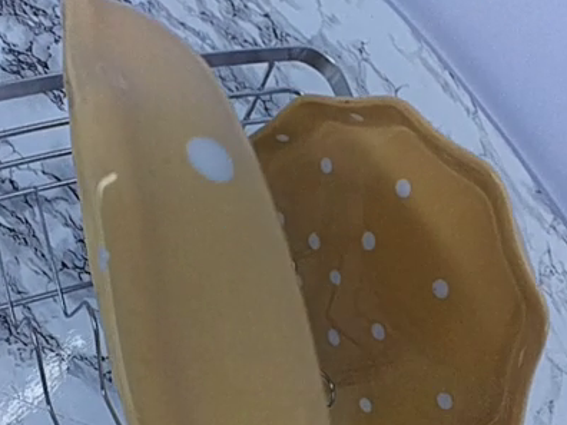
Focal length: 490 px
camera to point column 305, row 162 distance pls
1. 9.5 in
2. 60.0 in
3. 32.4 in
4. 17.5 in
1
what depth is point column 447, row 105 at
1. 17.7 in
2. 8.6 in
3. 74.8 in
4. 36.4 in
1
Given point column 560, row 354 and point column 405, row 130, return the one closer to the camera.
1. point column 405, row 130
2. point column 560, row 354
1
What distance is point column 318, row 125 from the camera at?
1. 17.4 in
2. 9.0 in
2
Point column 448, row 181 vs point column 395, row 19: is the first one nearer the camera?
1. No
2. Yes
2
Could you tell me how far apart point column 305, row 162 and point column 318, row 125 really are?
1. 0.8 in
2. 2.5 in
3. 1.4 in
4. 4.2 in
1
